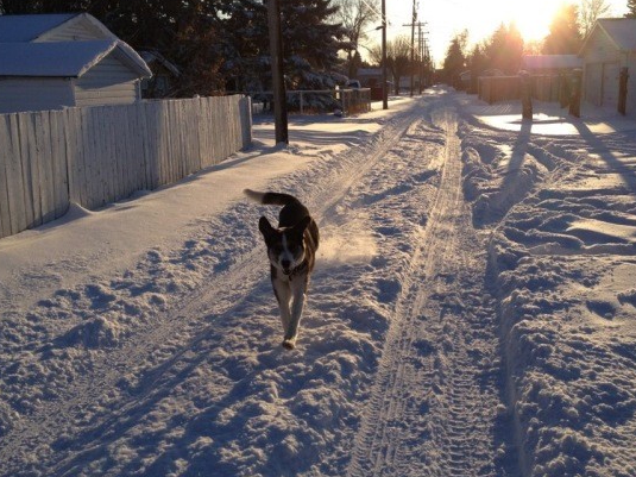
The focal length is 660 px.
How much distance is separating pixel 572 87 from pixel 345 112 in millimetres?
12746

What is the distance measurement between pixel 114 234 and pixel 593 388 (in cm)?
637

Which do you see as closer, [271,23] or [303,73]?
[271,23]

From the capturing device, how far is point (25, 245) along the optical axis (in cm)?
788

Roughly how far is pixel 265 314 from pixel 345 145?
1529cm

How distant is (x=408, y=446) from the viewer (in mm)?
3853

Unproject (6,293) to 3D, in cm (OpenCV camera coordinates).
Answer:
(-297, 52, 632)

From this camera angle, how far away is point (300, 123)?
32289 mm

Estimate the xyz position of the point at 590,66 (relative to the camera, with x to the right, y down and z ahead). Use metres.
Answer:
(16.64, -10.54, 39.96)

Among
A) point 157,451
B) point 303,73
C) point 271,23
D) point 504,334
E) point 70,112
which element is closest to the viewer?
point 157,451

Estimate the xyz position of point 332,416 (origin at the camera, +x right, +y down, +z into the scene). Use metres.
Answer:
(0.09, 1.11, 4.13)

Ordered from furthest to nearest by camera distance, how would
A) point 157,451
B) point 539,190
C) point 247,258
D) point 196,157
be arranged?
1. point 196,157
2. point 539,190
3. point 247,258
4. point 157,451

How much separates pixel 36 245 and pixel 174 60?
29144mm

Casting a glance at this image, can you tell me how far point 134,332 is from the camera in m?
5.63

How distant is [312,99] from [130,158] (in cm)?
3031

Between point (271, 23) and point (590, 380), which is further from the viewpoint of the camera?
point (271, 23)

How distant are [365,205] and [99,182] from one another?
4.43 meters

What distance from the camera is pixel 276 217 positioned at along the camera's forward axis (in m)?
10.2

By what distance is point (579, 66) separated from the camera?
6169cm

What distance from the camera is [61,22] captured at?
72.5ft

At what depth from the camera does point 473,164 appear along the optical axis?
15787 mm

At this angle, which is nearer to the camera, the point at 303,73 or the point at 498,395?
the point at 498,395

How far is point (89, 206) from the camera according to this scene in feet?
34.6
